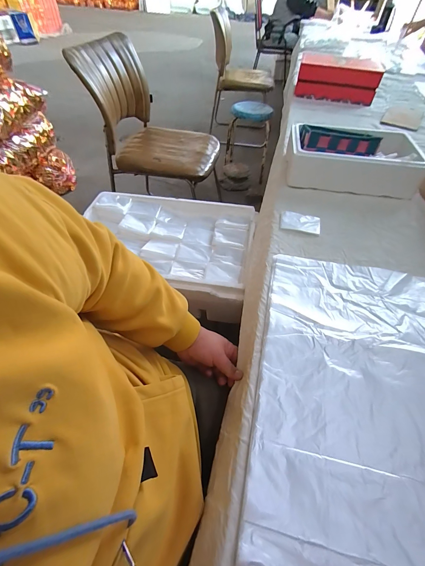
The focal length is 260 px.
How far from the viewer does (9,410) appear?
0.436ft

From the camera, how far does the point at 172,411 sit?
0.325 meters

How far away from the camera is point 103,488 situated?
18.0cm

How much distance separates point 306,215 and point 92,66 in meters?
1.143

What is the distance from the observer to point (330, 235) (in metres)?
0.573

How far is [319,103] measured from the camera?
114.0cm

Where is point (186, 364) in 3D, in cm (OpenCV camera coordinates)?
(-4.7, 15.4, 46.5)

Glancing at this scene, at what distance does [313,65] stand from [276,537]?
1438 millimetres

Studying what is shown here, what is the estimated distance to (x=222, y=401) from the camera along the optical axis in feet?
1.319

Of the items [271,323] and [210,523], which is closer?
[210,523]

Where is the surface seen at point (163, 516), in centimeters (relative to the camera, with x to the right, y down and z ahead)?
(-5.4, 26.0, 26.6)

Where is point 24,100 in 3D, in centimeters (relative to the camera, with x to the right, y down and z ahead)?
(-88.8, -85.0, 130.9)

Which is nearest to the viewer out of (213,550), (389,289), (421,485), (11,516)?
(11,516)

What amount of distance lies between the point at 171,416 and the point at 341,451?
21.7 cm

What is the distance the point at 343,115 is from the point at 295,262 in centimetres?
89.9

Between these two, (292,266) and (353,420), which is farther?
(292,266)

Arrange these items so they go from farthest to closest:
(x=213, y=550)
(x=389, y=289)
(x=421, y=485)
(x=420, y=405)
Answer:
(x=389, y=289) > (x=420, y=405) > (x=421, y=485) > (x=213, y=550)

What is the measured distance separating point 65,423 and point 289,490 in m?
0.260

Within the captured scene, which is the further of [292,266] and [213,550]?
[292,266]

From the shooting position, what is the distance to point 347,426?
0.319m

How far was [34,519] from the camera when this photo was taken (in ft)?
0.452

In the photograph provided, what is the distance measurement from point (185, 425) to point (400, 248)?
1.793ft

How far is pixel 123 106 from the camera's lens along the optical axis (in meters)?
1.201
